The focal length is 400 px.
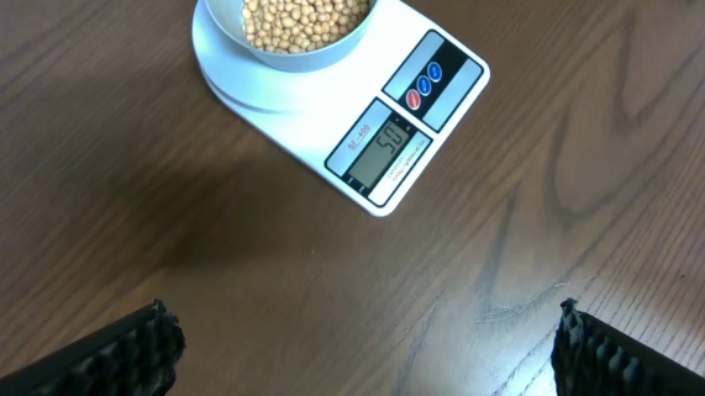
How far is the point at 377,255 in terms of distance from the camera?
0.30m

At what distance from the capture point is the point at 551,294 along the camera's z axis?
0.966ft

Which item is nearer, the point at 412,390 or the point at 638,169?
the point at 412,390

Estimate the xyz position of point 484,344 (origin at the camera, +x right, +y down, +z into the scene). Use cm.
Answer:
(9.7, 10.7, 29.0)

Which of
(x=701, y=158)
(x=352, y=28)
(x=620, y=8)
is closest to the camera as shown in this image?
(x=352, y=28)

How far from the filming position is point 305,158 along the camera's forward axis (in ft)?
0.98

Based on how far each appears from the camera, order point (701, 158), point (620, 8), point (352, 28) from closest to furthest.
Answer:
point (352, 28)
point (701, 158)
point (620, 8)

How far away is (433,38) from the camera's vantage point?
0.31 meters

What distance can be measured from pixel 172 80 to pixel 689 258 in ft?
1.43

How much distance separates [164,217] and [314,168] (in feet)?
0.41

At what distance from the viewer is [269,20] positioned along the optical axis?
0.943 ft

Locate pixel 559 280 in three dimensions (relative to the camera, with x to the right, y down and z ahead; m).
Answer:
(0.157, 0.062, 0.296)

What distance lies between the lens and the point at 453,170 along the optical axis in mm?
314

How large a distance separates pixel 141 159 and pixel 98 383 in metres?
0.29

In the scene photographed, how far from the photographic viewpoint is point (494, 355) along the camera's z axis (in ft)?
0.94

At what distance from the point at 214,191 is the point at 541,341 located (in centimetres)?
27.2

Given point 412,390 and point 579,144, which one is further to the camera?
point 579,144

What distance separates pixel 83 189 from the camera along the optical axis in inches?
12.76

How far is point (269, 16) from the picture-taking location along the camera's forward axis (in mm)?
288

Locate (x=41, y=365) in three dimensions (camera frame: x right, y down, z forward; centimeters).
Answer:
(-5.1, 2.7, 6.8)

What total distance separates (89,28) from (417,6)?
285 millimetres

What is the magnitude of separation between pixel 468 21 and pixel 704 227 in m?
0.25

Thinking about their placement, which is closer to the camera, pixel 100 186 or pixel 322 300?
pixel 322 300
